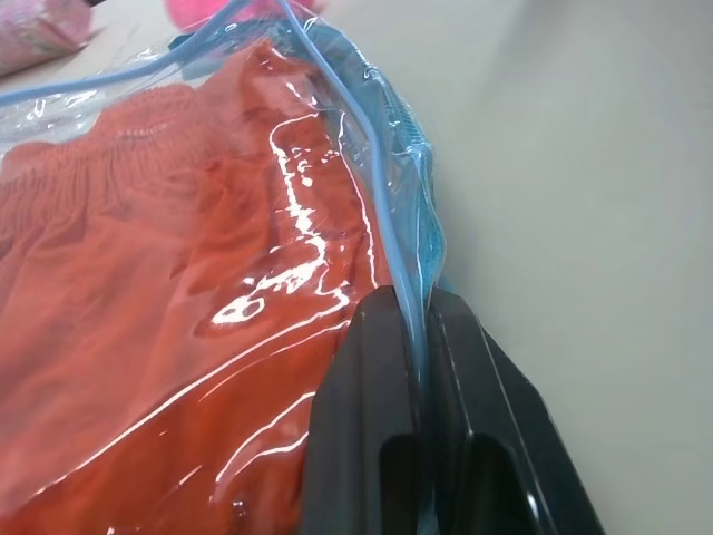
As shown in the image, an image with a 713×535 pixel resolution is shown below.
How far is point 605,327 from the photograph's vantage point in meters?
0.110

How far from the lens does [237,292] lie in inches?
4.30

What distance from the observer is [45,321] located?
12.8 centimetres

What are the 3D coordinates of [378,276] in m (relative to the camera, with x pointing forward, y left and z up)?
(0.100, -0.005, -0.002)

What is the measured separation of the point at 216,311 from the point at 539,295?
87 millimetres

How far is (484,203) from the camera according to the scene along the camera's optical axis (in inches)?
5.89

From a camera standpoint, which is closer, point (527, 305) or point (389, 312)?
point (389, 312)

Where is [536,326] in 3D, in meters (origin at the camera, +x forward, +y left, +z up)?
(0.116, -0.049, -0.015)

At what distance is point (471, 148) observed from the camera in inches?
6.76

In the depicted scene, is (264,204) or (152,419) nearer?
(152,419)

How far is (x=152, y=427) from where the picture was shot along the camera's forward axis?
88 mm

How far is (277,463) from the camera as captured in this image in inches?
3.13

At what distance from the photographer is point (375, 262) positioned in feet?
0.338

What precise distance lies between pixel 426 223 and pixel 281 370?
4.5cm

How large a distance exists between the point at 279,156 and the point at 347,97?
0.095 ft

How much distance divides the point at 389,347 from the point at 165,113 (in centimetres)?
16.2

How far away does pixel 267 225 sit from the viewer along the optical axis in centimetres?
12.2

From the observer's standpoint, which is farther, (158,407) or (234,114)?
(234,114)

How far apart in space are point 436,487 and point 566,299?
7.3cm

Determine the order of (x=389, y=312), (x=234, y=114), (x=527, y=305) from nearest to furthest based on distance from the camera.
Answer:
(x=389, y=312), (x=527, y=305), (x=234, y=114)

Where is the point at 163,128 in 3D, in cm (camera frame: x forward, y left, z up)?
(17.6, 7.7, 5.7)

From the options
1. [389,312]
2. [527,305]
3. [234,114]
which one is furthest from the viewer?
[234,114]
